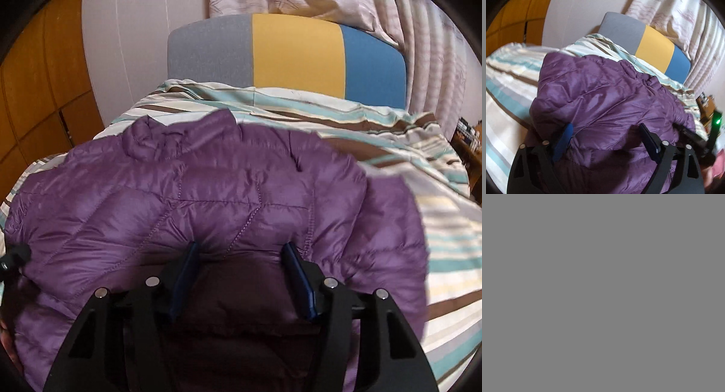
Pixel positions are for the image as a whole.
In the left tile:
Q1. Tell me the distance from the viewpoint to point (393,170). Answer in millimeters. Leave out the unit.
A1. 187

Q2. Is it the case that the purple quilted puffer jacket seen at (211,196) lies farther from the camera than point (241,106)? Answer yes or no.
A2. no

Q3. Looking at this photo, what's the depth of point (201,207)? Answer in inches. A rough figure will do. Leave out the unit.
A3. 5

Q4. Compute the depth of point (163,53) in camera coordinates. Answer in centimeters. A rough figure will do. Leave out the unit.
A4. 79

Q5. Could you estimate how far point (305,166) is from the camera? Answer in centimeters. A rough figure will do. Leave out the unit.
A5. 17

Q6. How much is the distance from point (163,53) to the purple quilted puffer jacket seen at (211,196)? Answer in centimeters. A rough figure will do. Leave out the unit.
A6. 122

